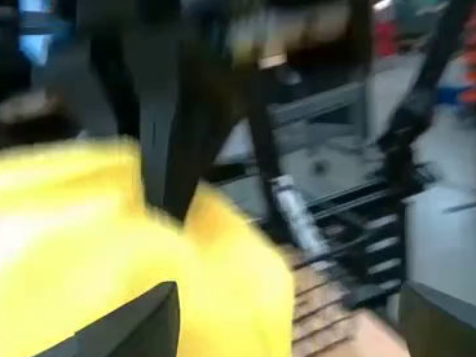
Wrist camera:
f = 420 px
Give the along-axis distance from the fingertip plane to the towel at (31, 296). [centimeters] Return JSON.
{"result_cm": 0.5}

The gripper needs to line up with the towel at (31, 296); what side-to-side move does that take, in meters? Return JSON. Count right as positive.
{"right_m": -0.071}

